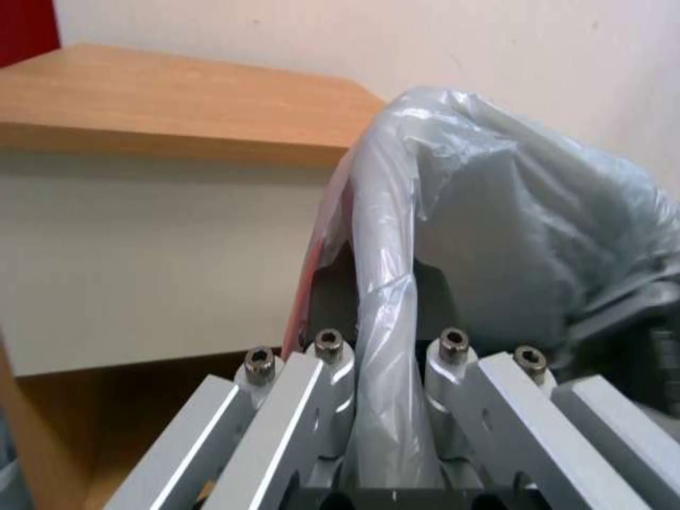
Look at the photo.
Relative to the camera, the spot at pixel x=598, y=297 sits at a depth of 16.3 cm.
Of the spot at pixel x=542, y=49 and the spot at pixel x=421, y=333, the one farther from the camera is the spot at pixel x=542, y=49.
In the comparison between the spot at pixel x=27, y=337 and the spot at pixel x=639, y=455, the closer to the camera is the spot at pixel x=639, y=455.
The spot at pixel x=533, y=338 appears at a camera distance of 17.7 cm.
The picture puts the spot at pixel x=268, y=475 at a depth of 6.2 cm.
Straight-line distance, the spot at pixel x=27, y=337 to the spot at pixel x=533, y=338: 35.5 cm.
